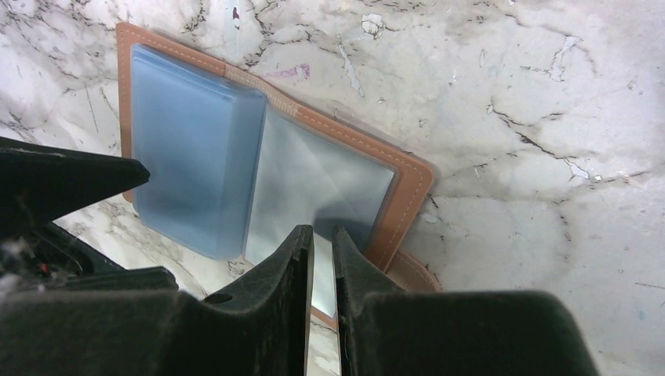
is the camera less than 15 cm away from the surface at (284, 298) Yes
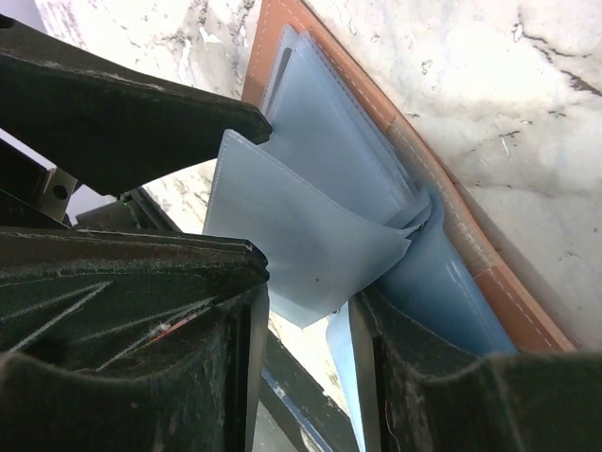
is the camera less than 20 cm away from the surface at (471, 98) Yes
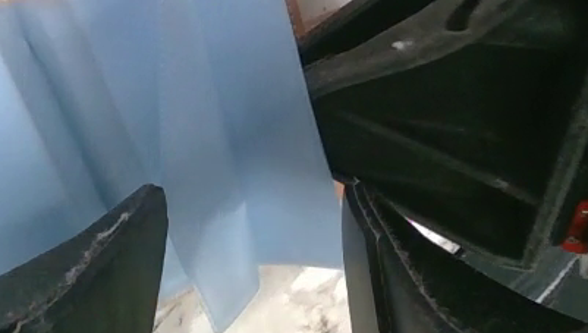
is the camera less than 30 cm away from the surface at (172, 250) Yes
